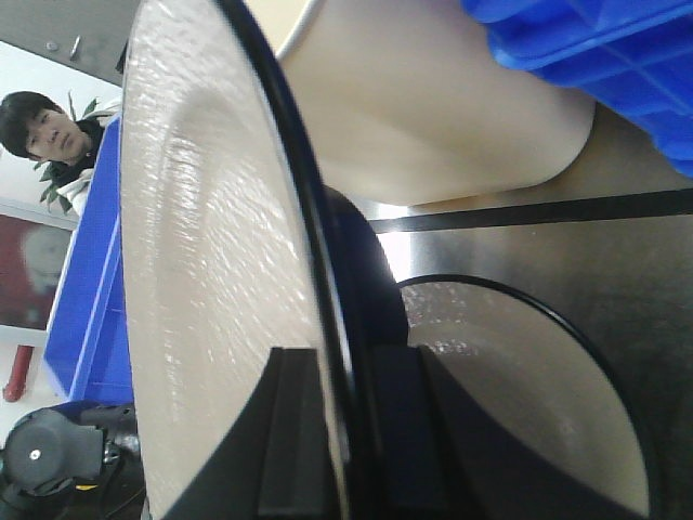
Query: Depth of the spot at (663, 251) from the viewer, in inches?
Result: 11.7 in
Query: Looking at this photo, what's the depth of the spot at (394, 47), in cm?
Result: 22.3 cm
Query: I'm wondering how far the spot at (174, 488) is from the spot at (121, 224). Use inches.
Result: 4.7 in
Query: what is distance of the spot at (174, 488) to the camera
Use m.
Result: 0.225 m
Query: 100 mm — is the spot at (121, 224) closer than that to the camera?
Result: No
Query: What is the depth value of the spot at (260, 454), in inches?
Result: 3.3 in
